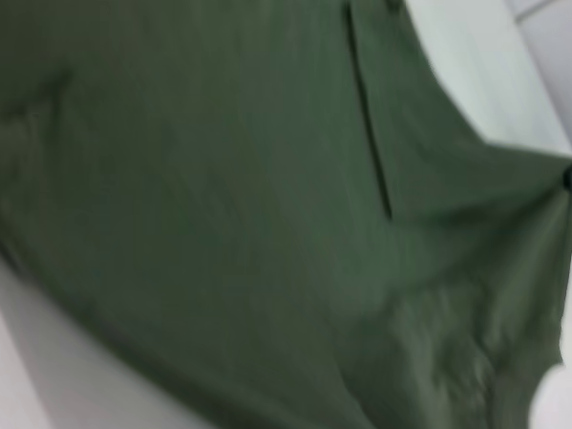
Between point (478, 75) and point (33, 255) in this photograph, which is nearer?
point (33, 255)

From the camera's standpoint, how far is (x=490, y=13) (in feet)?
2.493

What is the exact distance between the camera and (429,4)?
63.0 centimetres

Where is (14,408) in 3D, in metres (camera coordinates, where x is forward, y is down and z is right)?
(0.205, 0.069, -0.096)

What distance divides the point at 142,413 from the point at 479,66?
0.567 m

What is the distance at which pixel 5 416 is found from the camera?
0.663 ft

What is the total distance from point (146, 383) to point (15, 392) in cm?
5.3

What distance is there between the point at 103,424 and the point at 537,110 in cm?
68.7

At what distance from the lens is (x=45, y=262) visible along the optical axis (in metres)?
0.230

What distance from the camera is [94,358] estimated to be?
23.2 cm

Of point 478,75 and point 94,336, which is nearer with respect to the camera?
point 94,336

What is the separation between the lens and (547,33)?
0.800 metres

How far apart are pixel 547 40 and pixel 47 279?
0.772m

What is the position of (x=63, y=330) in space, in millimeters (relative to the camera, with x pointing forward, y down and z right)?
(228, 45, -87)

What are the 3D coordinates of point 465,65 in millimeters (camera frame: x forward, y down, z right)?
(639, -161, 194)

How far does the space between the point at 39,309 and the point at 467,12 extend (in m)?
0.634

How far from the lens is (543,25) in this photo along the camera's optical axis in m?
0.800

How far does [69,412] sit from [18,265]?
0.059m

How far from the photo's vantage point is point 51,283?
229 millimetres

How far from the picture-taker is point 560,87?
31.75 inches
